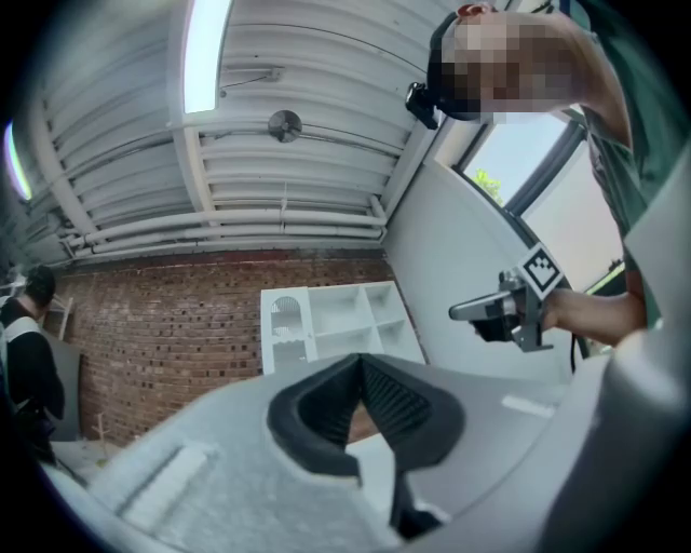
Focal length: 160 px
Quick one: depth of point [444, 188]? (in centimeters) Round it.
111 centimeters or so.
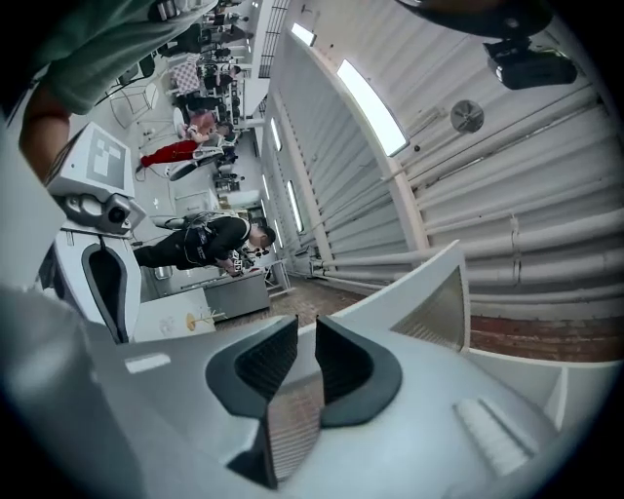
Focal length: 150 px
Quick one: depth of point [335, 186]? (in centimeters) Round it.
226 centimeters or so.
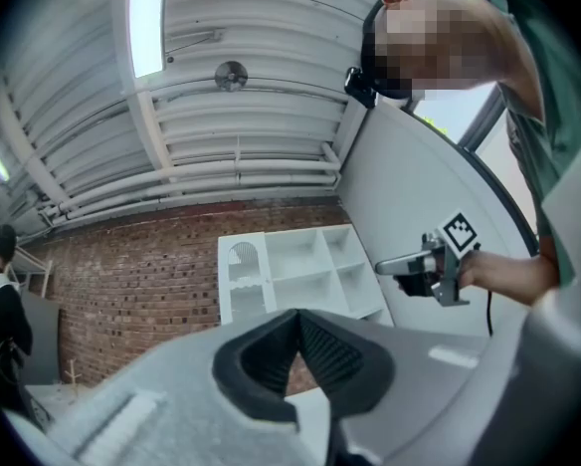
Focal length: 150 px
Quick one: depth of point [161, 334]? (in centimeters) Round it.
76 centimeters or so.
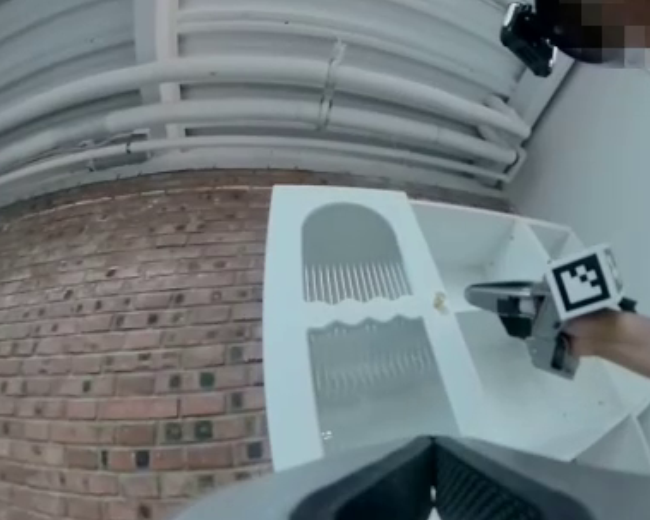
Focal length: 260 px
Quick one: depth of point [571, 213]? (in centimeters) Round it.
93 centimeters or so.
